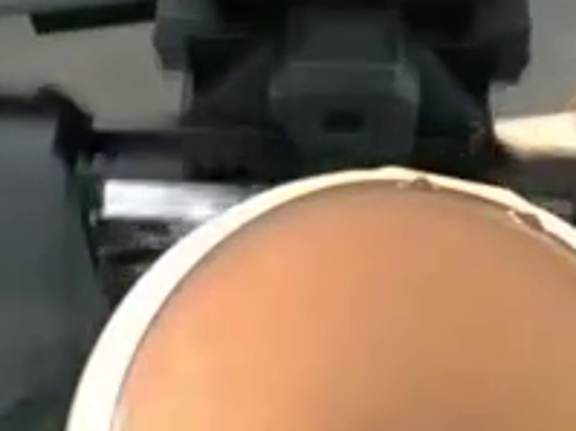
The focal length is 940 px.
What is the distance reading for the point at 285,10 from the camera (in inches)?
6.15

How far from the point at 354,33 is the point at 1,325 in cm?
7.2

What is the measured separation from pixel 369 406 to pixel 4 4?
99.2 cm

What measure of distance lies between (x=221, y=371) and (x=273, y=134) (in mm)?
77

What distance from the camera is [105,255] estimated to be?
0.16 metres

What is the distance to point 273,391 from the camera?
0.09 metres

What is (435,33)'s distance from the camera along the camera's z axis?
15.7cm

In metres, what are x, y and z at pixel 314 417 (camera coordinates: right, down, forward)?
(0.002, 0.019, 0.087)

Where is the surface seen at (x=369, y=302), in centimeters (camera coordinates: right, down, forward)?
(0.8, 0.8, 9.0)

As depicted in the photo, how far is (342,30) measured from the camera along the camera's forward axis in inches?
6.10

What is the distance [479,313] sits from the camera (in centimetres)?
9.0

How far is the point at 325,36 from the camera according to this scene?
0.507 feet

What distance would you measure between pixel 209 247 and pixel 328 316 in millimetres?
13

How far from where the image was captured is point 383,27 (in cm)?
15.5

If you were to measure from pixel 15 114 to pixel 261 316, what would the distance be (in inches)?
3.09

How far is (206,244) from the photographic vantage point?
0.295 feet

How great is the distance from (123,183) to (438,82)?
56 mm

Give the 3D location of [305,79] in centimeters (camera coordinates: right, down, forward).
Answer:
(0.3, -2.2, 15.2)
